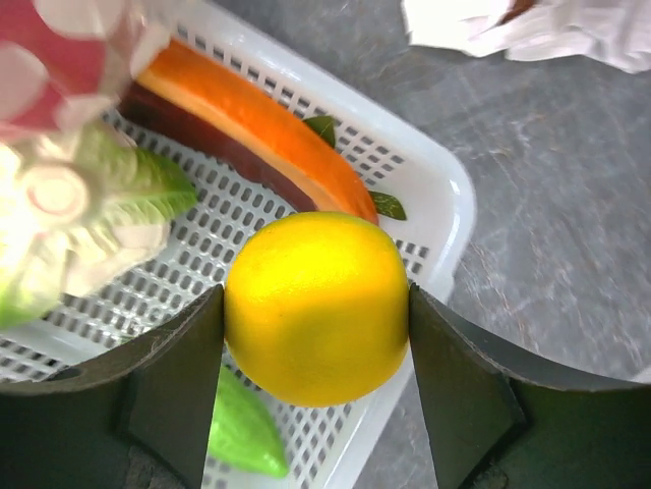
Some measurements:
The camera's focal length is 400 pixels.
- What is the depth value of the spot at [129, 439]?
- roughly 0.069 metres
- The spot at [612, 219] from the spot at [430, 46], distance?
- roughly 0.228 metres
- Please report the distance between the lens and the spot at [612, 219].
- roughly 0.359 metres
- How far away does the spot at [430, 46] sit from the point where this was shot?
- roughly 0.323 metres
- Which one is more distant from the lens: the spot at [28, 43] or the spot at [136, 447]?
- the spot at [28, 43]
- Determine whether the spot at [541, 312] is located at a distance greater than 0.17 metres from the camera.
- yes
